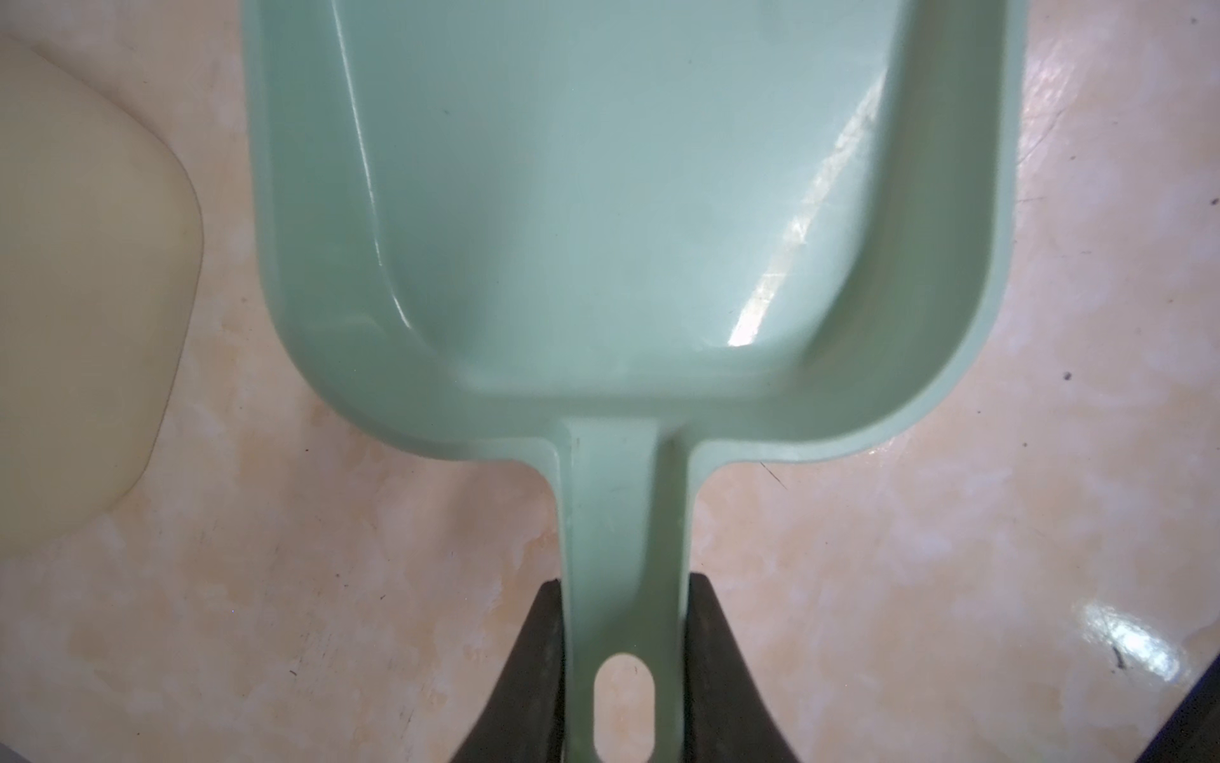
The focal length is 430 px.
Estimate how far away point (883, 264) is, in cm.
9.8
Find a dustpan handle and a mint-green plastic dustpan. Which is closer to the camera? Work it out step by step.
Dustpan handle: pixel (607, 597), depth: about 7.6 cm
Mint-green plastic dustpan: pixel (637, 234), depth: about 10.1 cm
Compare the depths: 7.6 < 10.1
Closer to the camera: dustpan handle
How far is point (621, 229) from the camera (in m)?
0.10
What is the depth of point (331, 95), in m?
0.10
